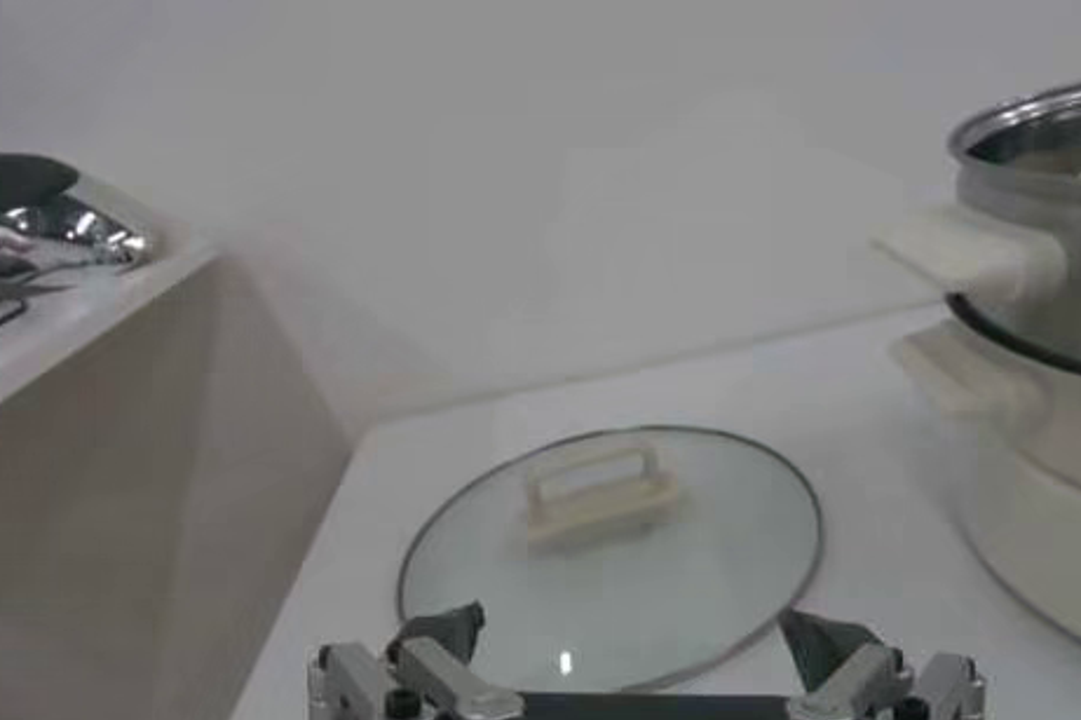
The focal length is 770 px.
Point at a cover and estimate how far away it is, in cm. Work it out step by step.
Pixel: (608, 549)
Opposite edges: (404, 558), (821, 558)
Size in pixels = 821 - 404 = 417 px
True size ≈ 27.9 cm
Distance = focal length × true size / size in pixels = 770 × 27.9 / 417 = 51.5 cm
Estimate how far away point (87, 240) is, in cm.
60.0
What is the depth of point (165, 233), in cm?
64.9
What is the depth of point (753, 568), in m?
0.458
